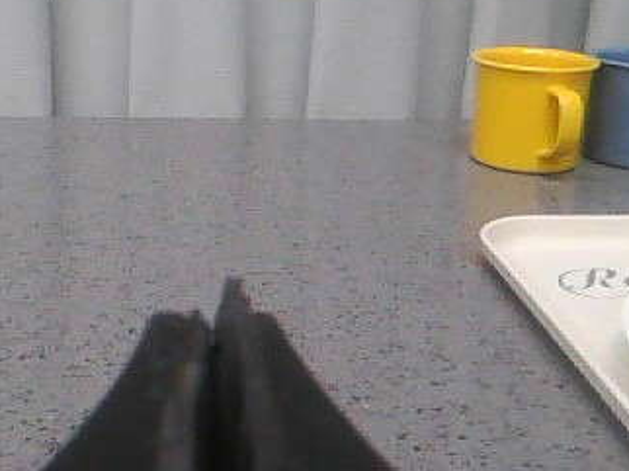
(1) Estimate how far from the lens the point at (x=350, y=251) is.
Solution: Its depth is about 47.3 cm.
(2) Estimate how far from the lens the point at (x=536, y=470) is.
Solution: Its depth is about 30.8 cm.
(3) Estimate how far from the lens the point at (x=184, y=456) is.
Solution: Its depth is about 8.3 cm.
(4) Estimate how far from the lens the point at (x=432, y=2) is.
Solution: Its depth is about 73.1 cm.
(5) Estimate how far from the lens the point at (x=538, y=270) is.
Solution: Its depth is about 45.9 cm.
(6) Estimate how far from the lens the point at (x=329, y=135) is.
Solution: Its depth is about 68.6 cm.
